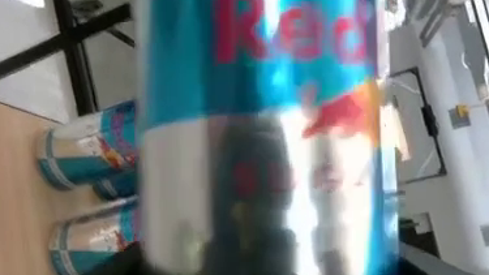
In the tool frame, the up-or-down offset from the tool line to the can at (267,162) is 3.5 cm up.
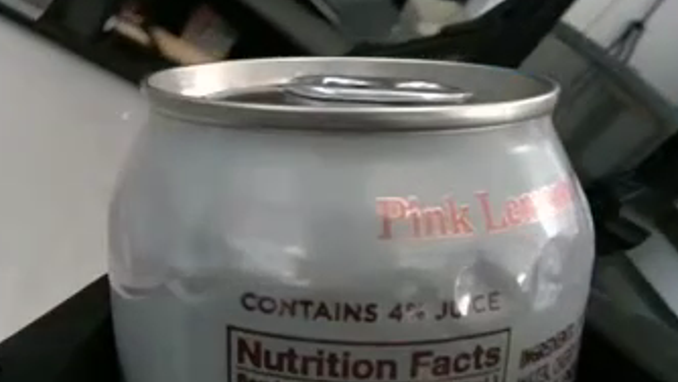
In the tool frame, the up-or-down offset from the tool line to the can at (352,226) is 3.0 cm up.
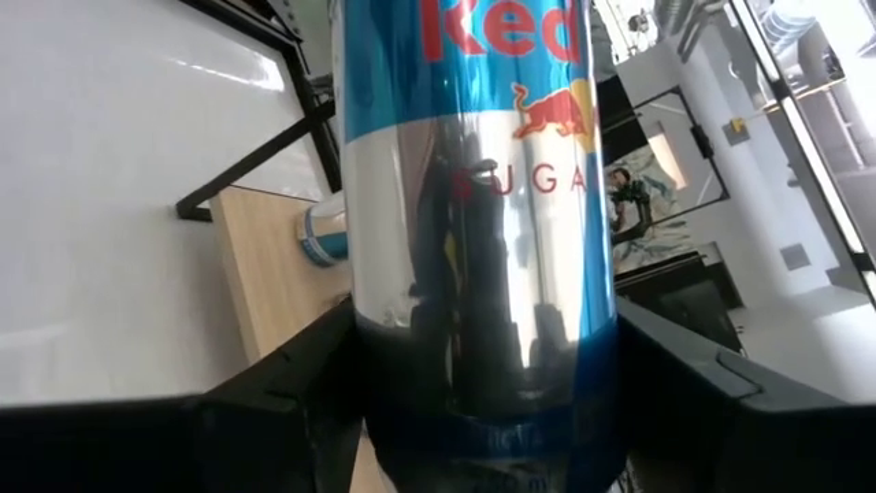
In the tool frame, the up-or-down offset from the tool line to the can at (467,86) is 5.5 cm up.
